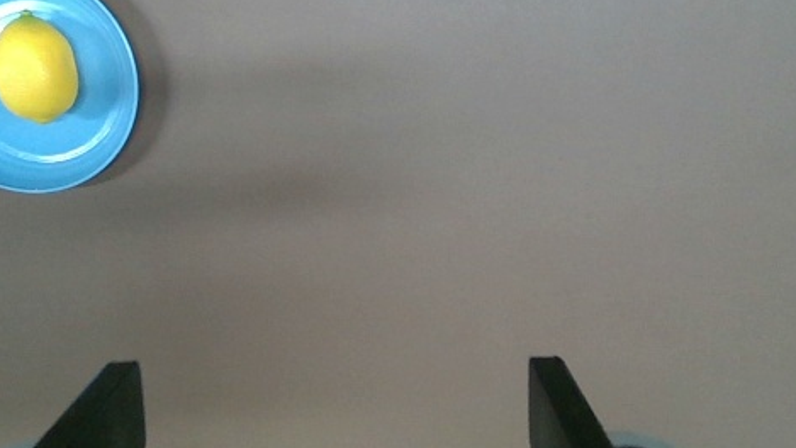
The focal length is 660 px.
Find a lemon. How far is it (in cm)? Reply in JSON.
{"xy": [34, 68], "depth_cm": 51.4}
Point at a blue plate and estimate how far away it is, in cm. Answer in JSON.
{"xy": [87, 136], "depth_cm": 57.5}
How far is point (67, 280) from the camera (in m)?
0.616
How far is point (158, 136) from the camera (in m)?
0.587
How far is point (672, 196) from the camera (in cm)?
59.3
